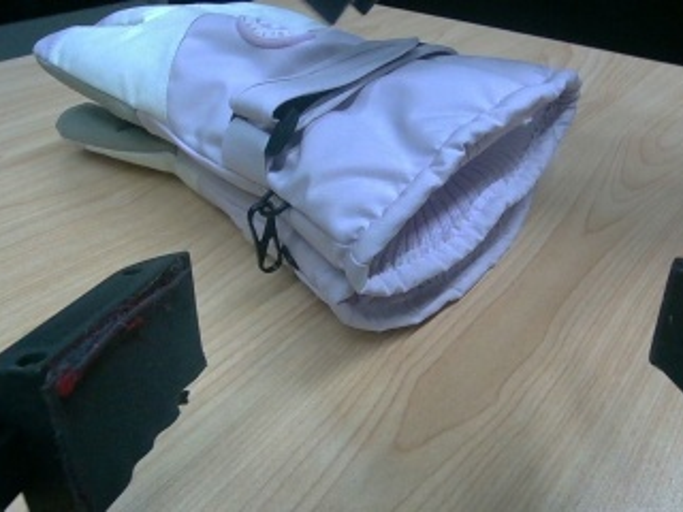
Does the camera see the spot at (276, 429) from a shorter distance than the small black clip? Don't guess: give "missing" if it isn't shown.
yes
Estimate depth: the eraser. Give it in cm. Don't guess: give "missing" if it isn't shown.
missing
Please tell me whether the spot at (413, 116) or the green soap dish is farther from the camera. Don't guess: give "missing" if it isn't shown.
missing
